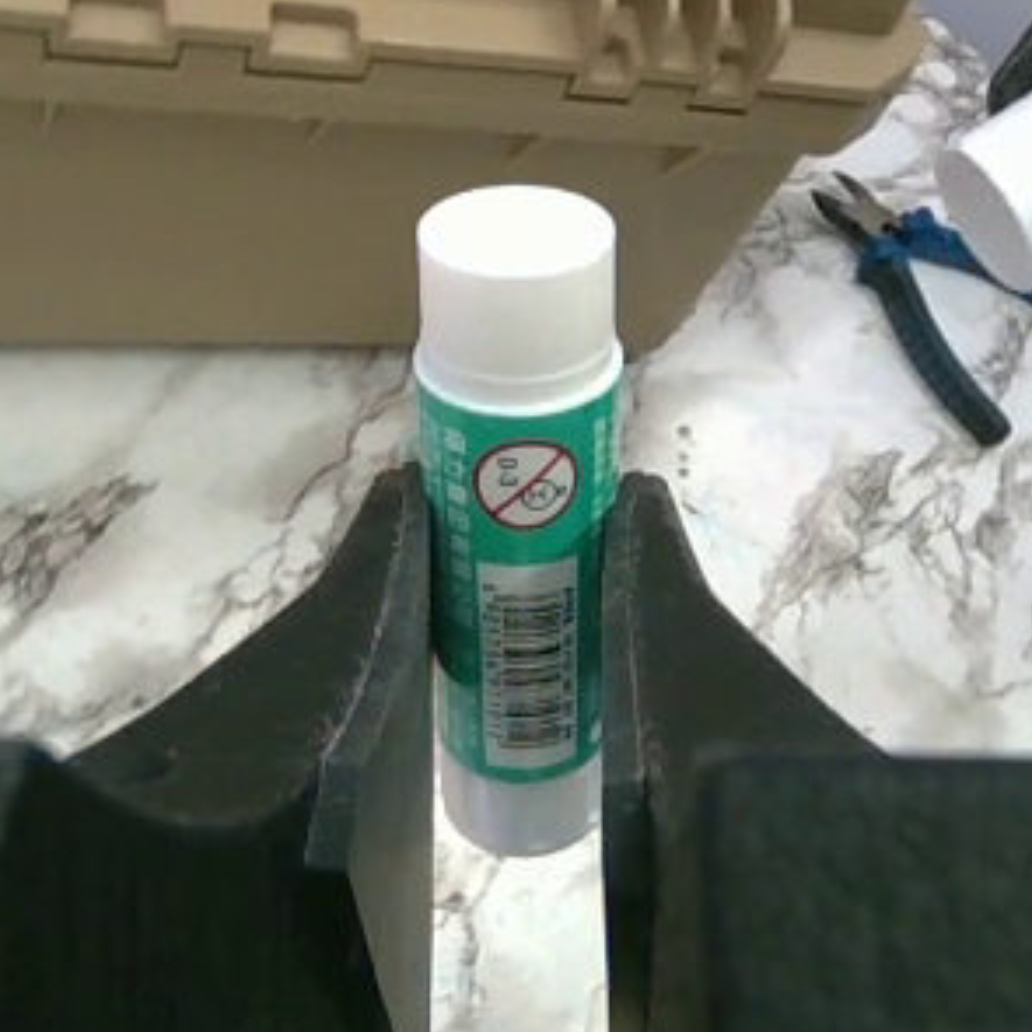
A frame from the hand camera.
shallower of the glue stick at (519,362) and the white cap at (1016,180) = the glue stick
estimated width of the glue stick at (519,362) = 16 mm
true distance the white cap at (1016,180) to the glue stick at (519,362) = 68 mm
